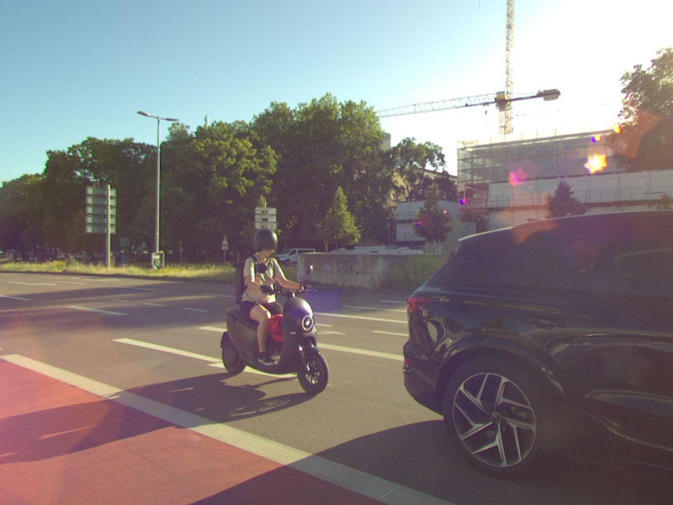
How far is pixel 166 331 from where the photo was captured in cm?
989

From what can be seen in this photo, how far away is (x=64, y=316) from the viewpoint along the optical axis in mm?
12489

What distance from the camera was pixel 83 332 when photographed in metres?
9.95

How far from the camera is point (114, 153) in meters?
76.2

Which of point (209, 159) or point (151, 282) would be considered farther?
point (209, 159)

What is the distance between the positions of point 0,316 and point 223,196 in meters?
53.1

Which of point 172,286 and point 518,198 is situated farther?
point 518,198

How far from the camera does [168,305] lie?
1429cm

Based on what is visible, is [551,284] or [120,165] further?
[120,165]

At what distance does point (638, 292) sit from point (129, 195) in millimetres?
79578

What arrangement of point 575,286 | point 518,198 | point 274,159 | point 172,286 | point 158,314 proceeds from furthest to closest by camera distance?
point 274,159 → point 518,198 → point 172,286 → point 158,314 → point 575,286

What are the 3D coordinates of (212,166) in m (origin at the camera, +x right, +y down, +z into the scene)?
(-14.75, -10.01, 63.31)

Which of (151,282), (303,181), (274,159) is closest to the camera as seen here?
(151,282)

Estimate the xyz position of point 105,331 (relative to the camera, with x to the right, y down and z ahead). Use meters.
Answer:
(-4.26, 1.41, 10.04)

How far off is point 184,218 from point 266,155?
45.4 feet

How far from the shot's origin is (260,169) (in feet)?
243

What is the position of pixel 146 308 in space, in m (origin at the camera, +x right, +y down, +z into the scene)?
(-4.86, 1.38, 13.82)

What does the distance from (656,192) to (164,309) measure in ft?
143

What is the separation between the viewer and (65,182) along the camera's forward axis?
81479 mm

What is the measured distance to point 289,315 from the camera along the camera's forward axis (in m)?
5.93

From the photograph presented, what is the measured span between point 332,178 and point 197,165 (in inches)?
848

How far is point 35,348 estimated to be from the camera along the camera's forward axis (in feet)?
27.2

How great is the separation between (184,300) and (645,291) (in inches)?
573
